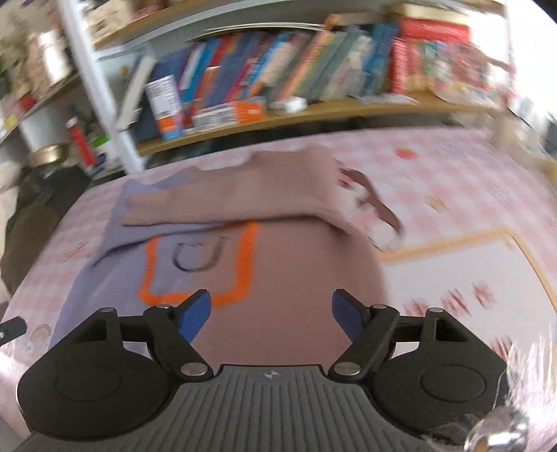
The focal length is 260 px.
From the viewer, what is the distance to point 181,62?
0.460 meters

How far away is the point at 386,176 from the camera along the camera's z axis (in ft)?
1.126

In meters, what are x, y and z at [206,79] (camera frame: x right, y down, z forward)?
(-0.136, -0.332, 0.488)

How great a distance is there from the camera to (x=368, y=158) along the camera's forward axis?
38.7 centimetres

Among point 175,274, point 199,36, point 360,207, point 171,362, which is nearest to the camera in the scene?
point 171,362

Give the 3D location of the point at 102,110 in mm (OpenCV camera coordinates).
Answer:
(-367, -267, 440)

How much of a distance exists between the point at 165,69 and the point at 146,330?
58.8 cm

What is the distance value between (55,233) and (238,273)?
0.502m

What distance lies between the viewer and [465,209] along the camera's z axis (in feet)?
0.861

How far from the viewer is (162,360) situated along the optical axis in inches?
2.39

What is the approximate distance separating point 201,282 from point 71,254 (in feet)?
1.010

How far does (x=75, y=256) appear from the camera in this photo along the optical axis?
363mm

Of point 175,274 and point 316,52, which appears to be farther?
point 316,52

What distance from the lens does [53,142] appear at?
634mm

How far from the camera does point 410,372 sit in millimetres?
50

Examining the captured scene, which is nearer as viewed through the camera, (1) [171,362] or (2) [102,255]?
(1) [171,362]

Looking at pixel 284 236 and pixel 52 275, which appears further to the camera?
pixel 52 275

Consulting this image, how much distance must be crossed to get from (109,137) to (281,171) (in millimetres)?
422

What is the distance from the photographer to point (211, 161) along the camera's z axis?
488 millimetres

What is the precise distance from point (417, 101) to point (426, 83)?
13.1cm

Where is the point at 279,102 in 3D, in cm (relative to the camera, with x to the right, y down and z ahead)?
(2.1, -26.6, 48.9)

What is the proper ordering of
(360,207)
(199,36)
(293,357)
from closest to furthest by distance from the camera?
1. (293,357)
2. (360,207)
3. (199,36)

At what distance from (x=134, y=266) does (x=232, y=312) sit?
15.2 cm
